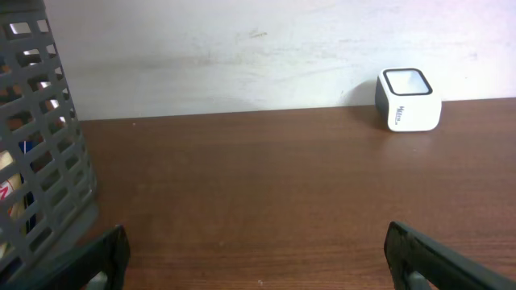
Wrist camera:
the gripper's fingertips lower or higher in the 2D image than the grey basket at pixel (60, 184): lower
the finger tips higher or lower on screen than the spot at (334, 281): higher
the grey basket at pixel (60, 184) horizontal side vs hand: left
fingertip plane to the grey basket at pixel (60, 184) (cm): 16
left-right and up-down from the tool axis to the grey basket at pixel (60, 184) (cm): 21 to the left / 9 down
